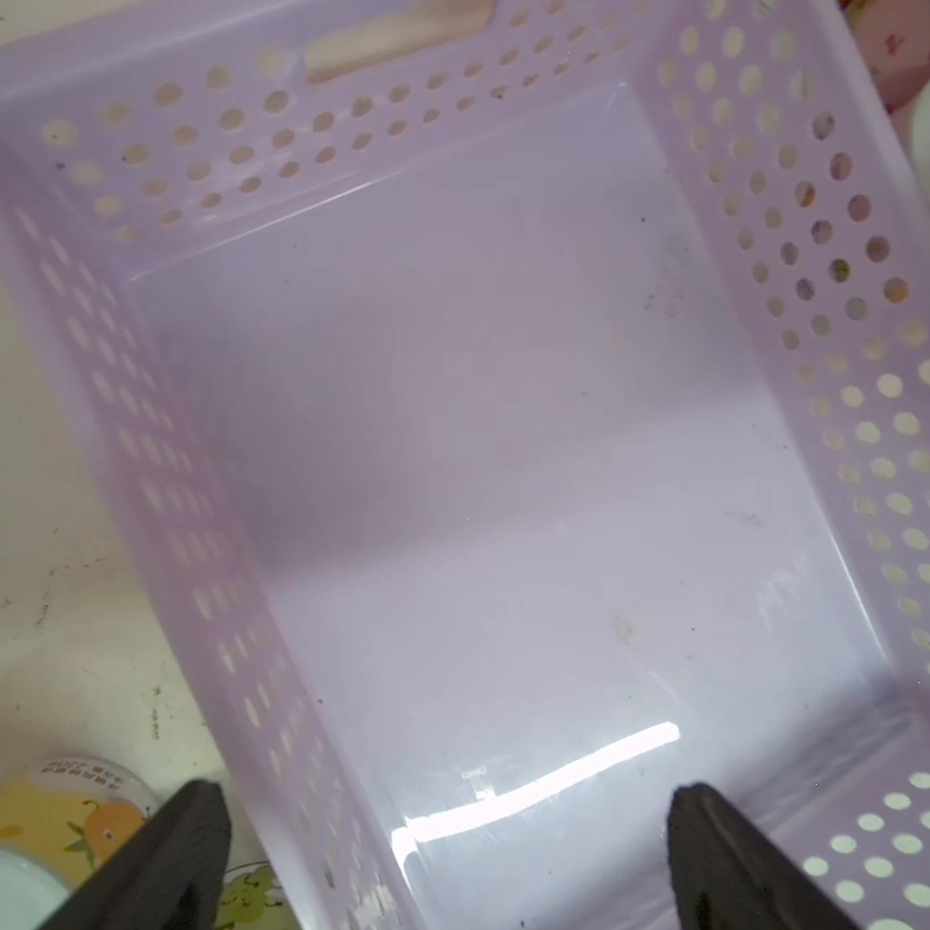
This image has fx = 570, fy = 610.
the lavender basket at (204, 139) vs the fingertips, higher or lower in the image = higher
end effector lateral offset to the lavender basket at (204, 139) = 0.07 m to the left
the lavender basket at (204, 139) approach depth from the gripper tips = 0.14 m
